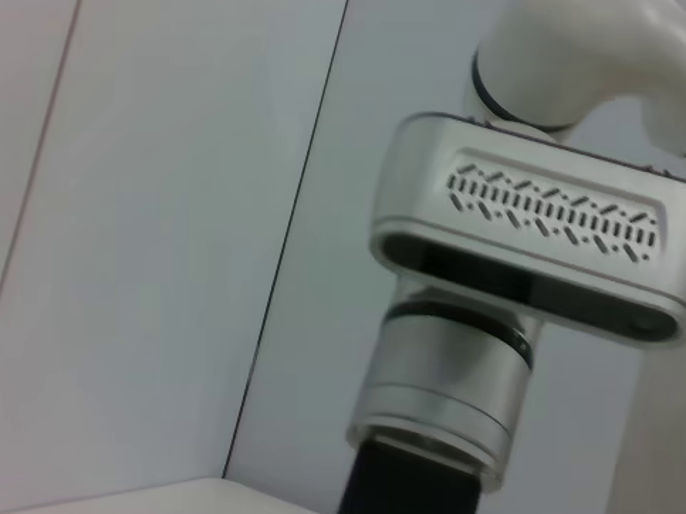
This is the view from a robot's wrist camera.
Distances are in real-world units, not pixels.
How long would a straight line from the point at (428, 94) to the point at (551, 332) be? Tell me briefly. -> I get 285 millimeters.
Is it the point at (44, 313) or the point at (573, 432) that's closer to the camera? Tell me briefly. -> The point at (44, 313), by the look of it.
In this picture, how far from the camera is the point at (352, 80)? Tell me briefly. -> 958 millimeters from the camera.
How far does the point at (324, 134) lie from the point of view of this shot? Tell me briefly. -> I'd estimate 957 millimeters.
camera to the point at (378, 276) distance pls
Tell me briefly. -> 917 millimeters from the camera.
